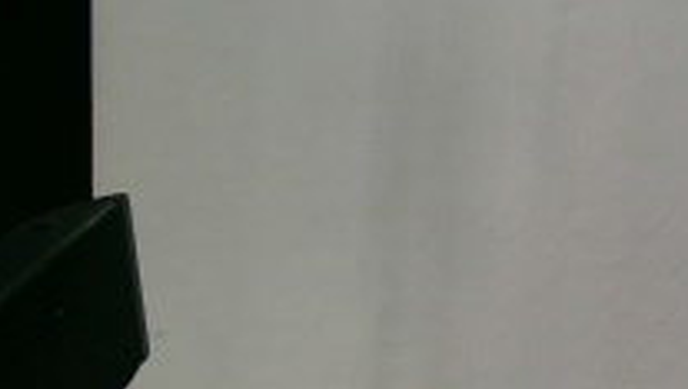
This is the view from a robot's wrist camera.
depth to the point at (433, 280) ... 21.4 centimetres
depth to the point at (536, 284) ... 21.1 centimetres
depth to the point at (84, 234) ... 8.3 centimetres
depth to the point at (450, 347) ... 21.6 centimetres
